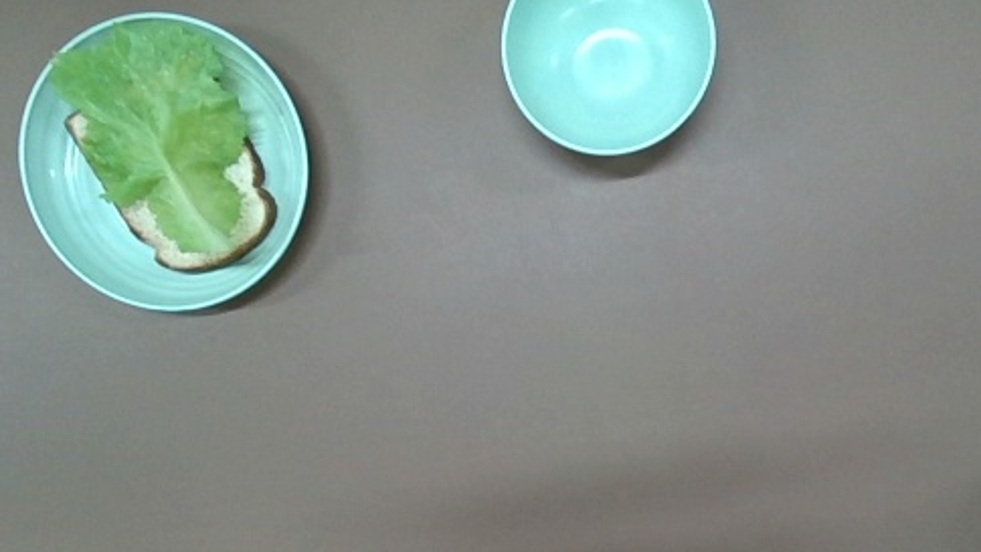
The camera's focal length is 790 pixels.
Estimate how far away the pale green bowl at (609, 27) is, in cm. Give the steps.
Physical span ≈ 13.4 cm
Edges: (502, 44), (715, 44)
Span in the image = 715 - 502 = 213 px
Distance from the camera = focal length * physical span / span in the image = 790 * 13.4 / 213 = 49.7 cm
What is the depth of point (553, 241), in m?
0.551
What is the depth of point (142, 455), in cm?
57.5
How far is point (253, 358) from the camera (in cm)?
56.5
